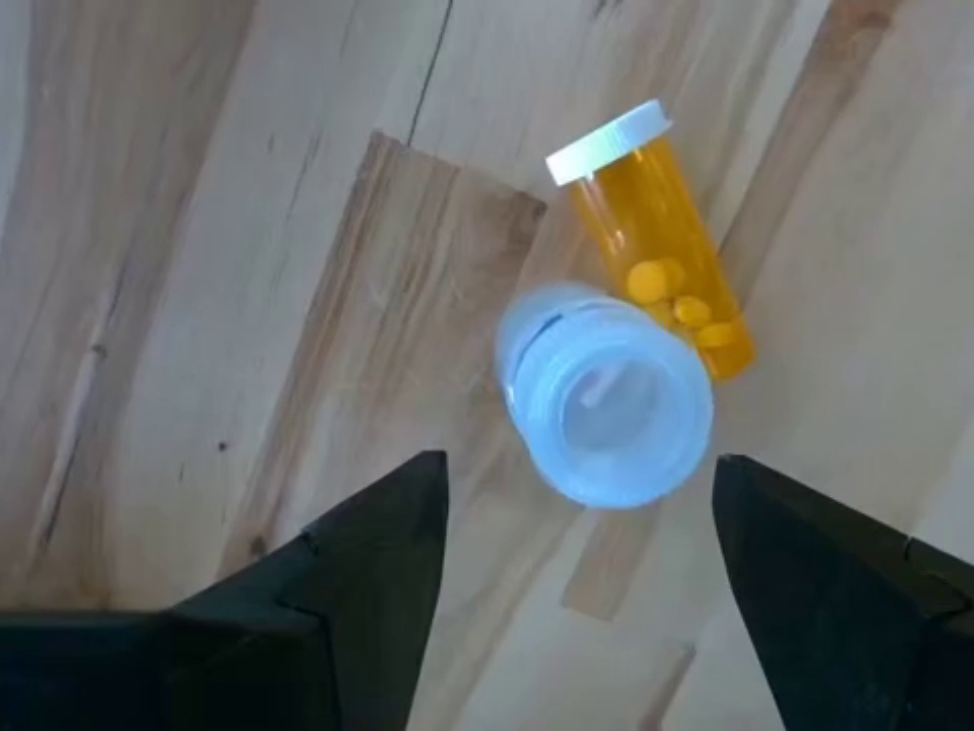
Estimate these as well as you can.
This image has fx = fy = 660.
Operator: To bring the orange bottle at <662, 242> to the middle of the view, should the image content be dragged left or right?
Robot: left
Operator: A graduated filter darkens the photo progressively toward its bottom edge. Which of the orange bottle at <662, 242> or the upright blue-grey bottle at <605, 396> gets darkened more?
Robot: the upright blue-grey bottle
